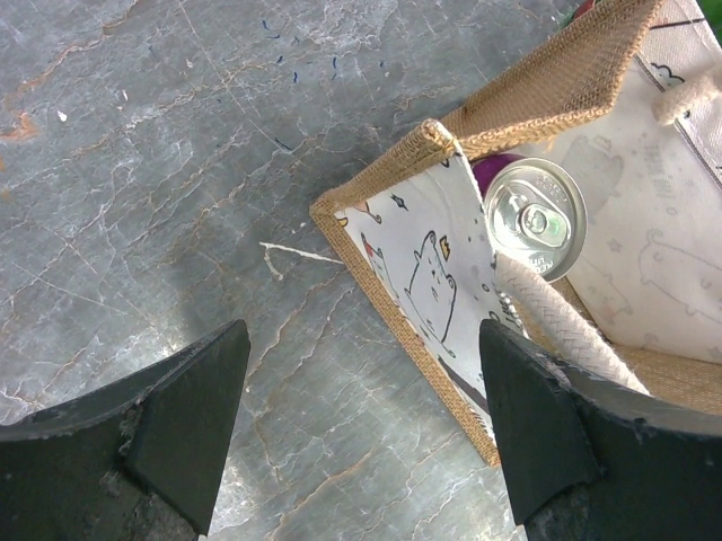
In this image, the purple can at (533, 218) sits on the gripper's right.
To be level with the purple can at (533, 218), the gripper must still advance 5 centimetres.
